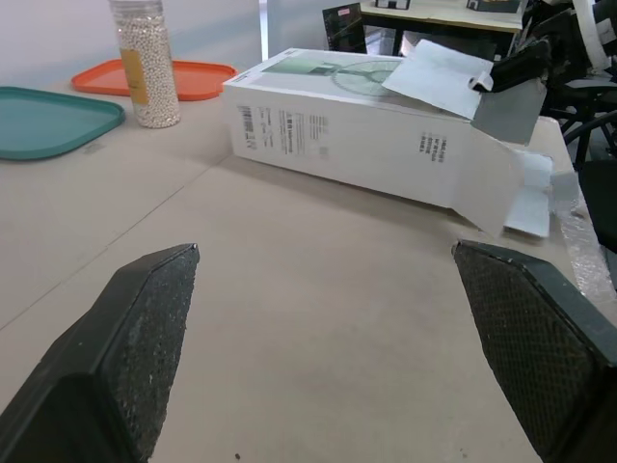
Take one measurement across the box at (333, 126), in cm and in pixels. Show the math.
Physical size ≈ 27.8 cm
Opposite edges: (226, 108), (523, 159)
Apparent size = √((523 - 226)² + (159 - 108)²) = 301 px
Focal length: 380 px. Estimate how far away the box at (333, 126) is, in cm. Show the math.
Depth = focal length × physical size / apparent size = 380 × 27.8 / 301 = 35.1 cm
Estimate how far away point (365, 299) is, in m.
0.27
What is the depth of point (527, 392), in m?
0.07
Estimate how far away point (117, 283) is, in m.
0.07
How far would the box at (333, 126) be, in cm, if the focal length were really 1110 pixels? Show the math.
Depth = focal length × physical size / apparent size = 1110 × 27.8 / 301 = 102.5 cm
